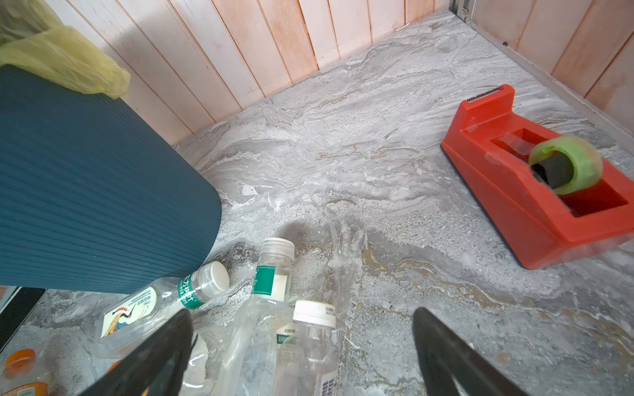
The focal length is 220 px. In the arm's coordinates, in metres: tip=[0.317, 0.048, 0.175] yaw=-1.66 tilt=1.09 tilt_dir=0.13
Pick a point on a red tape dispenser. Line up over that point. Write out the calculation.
Red tape dispenser: at (555, 197)
Where the gripper would land: (363, 335)
Gap right in the image: about 0.159 m
Gap up in the image: about 0.073 m
Image right, in the arm's axes = (cos(yaw), sin(yaw)) = (cos(-1.66), sin(-1.66)) = (-0.089, -0.996)
Image up, in the arm's axes = (-sin(yaw), cos(yaw)) = (0.996, -0.089)
Move = gap right * image right + gap up * image up = 0.159 * (-0.089, -0.996) + 0.073 * (0.996, -0.089) = (0.059, -0.165) m
Target = tip + move = (0.317, 0.048) + (0.059, -0.165) = (0.376, -0.117) m
Distance to move = sqrt(0.059^2 + (-0.165)^2) = 0.175 m
Lined up before the move (within 0.02 m)? 0.175 >= 0.02, so no
